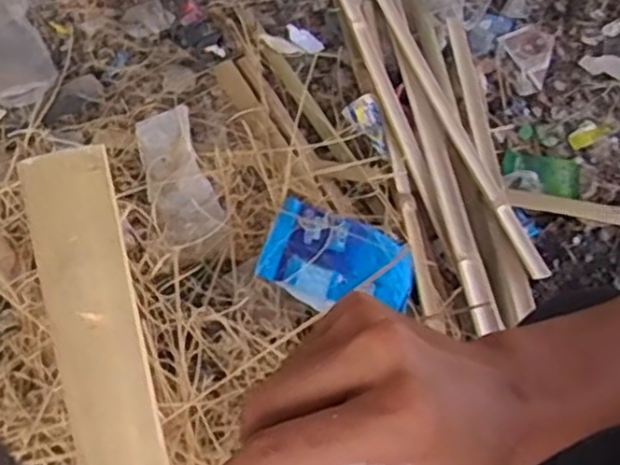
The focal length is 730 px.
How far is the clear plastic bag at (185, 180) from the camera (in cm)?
106.0
